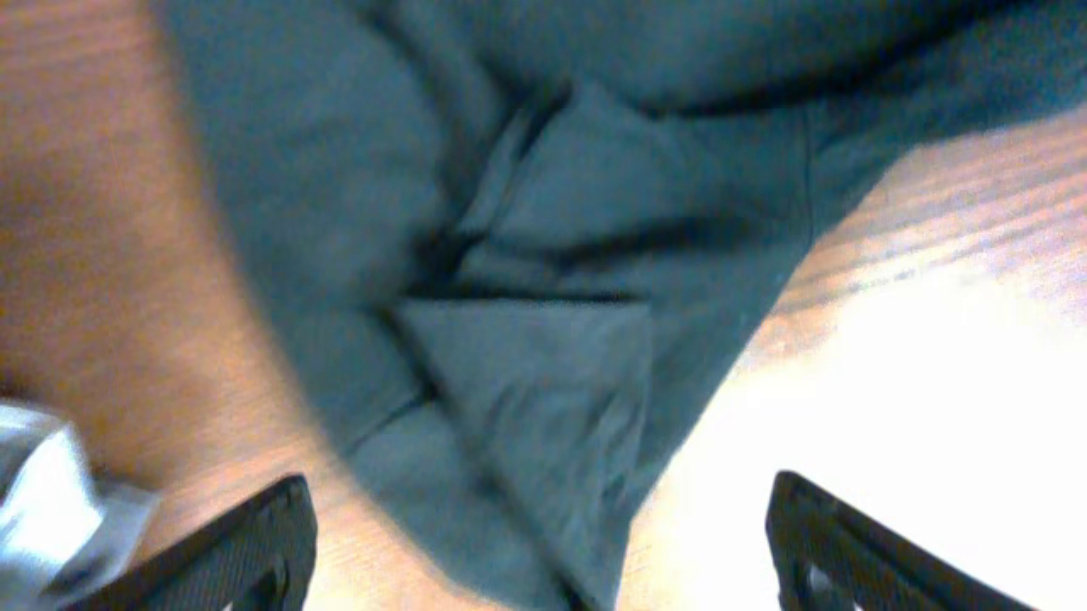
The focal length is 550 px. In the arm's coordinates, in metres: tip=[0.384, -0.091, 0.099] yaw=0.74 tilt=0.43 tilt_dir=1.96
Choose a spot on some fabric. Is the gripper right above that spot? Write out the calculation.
Fabric: at (537, 180)
Spot straight below the gripper: (495, 383)
Offset right in the image ≈ 0.014 m
Offset up in the image ≈ 0.074 m
Image right, in the arm's axes = (cos(yaw), sin(yaw)) = (cos(0.74), sin(0.74)) = (0.738, 0.674)
Image up, in the arm's axes = (-sin(yaw), cos(yaw)) = (-0.674, 0.738)
Move = offset right · image right + offset up · image up = 0.014 · (0.738, 0.674) + 0.074 · (-0.674, 0.738) = (-0.040, 0.064) m
New position = tip + move = (0.384, -0.091) + (-0.040, 0.064) = (0.344, -0.027) m
Length of the move = √((-0.040)² + 0.064²) = 0.075 m
Lined up (within 0.02 m)? 0.075 ≥ 0.02, so no
